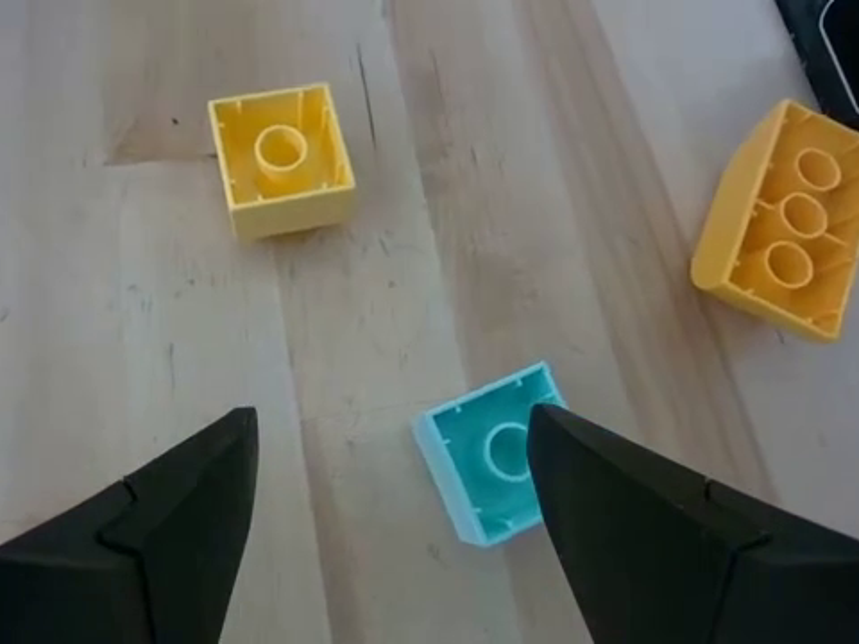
> An instruction says 'move ___ from the teal block at pixel (487, 460) to reach the long yellow-orange block at pixel (790, 219)' in the camera's view. Which word would make it wrong, left or right?
left
> Starting at the middle of the photo, does the path to the small yellow block at pixel (283, 161) head away from or towards the left border?
towards
> Before grasping, the arm should get the small yellow block at pixel (283, 161) into the image centre. Should the camera yaw right or left?
left
> Tap the long yellow-orange block at pixel (790, 219) on its side farthest from the teal block at pixel (487, 460). Does it scoot left or right as the camera sees it?
left
> Which of the teal block at pixel (487, 460) or the long yellow-orange block at pixel (790, 219) leaves more empty space between itself and the bottom of the image?
the long yellow-orange block
